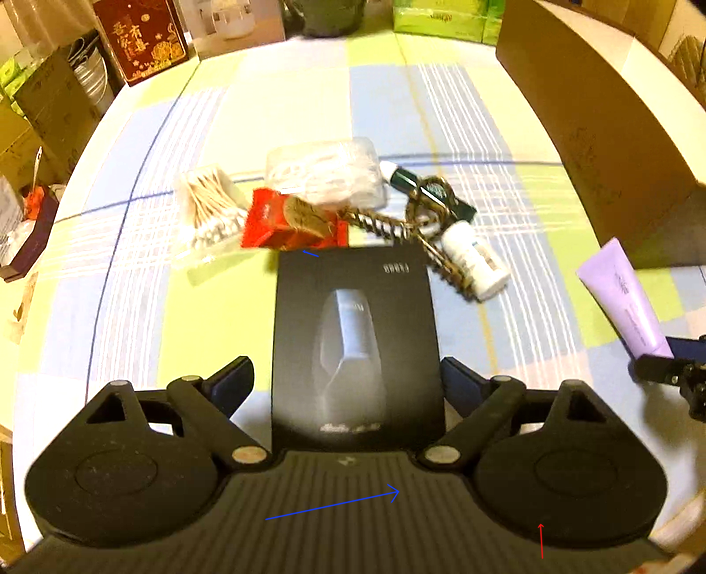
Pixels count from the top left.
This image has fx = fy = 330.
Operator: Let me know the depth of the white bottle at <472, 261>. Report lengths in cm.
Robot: ~18.9 cm.
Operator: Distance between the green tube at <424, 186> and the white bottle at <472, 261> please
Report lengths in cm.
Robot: ~6.4 cm.
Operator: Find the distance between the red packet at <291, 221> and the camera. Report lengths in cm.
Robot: ~19.6 cm.
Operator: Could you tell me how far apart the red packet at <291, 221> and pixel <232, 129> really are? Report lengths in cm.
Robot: ~16.9 cm.
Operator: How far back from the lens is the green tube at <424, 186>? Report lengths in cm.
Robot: ~21.6 cm.
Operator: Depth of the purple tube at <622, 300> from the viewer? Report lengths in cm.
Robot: ~17.3 cm.
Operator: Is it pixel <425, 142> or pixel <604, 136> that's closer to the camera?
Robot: Pixel <604, 136>.
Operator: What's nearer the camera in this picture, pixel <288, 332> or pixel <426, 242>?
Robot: Pixel <288, 332>.
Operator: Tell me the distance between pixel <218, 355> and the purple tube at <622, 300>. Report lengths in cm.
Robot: ~28.1 cm.
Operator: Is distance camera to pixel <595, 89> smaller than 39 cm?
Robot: Yes.
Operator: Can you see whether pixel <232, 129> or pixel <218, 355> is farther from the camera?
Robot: Pixel <232, 129>.
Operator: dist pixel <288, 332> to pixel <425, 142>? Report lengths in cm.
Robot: ~21.3 cm.
